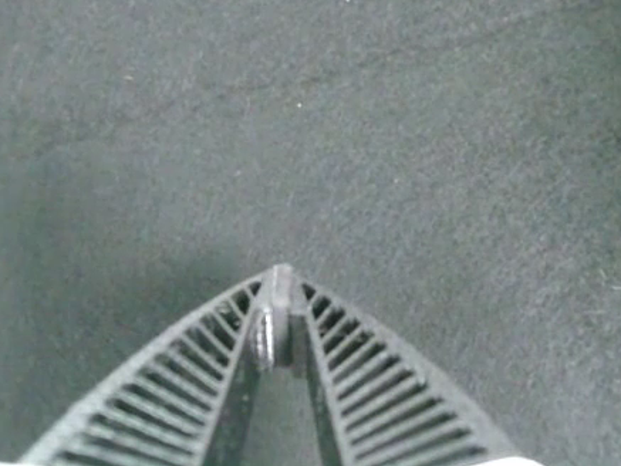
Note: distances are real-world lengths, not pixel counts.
Measure how far pixel 473,375 and pixel 138,247 are from each other. -> Somewhere around 9.7 centimeters.
Which of pixel 240,237 and pixel 249,330 is at the greater distance from the camera? -> Pixel 240,237 is further.
does pixel 253,16 sit further than 8 centimeters away from the lens -> Yes.
How far back from the lens is pixel 473,375? -> I'd say 14.9 centimeters.
